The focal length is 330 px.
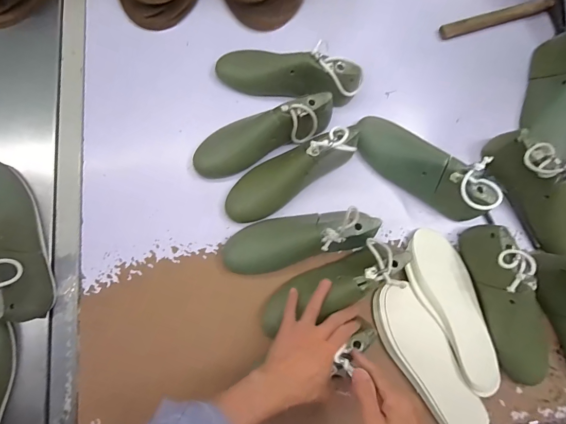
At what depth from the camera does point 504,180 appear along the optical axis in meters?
0.58

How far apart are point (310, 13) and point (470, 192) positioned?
42.1 cm

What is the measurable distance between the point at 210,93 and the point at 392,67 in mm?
332

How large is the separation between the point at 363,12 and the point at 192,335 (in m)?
0.66

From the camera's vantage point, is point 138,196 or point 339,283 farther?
point 138,196

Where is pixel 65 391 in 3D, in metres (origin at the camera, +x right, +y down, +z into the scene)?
(-0.328, 0.271, 0.475)

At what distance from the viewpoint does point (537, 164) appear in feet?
1.75

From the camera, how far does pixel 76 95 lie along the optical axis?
0.56m

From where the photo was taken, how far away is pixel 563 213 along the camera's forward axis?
0.55m

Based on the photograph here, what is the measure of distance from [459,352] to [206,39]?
0.67 m

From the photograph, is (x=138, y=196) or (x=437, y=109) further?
(x=437, y=109)

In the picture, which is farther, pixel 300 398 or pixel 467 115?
pixel 467 115

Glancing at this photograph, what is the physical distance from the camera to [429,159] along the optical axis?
0.53 m

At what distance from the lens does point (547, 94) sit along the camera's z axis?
60.3 cm

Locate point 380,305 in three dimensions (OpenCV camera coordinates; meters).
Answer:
(0.150, 0.147, 0.535)

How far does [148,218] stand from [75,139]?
0.19 meters

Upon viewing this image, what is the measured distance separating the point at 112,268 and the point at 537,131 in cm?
76.1

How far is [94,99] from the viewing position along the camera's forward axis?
1.839 feet

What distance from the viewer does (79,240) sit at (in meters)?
0.52

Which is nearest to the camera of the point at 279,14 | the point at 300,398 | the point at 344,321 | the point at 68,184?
the point at 300,398

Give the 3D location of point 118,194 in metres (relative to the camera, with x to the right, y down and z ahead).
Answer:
(-0.279, -0.030, 0.540)

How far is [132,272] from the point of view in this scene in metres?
0.52

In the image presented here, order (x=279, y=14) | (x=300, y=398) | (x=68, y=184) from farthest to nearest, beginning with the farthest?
(x=279, y=14)
(x=68, y=184)
(x=300, y=398)
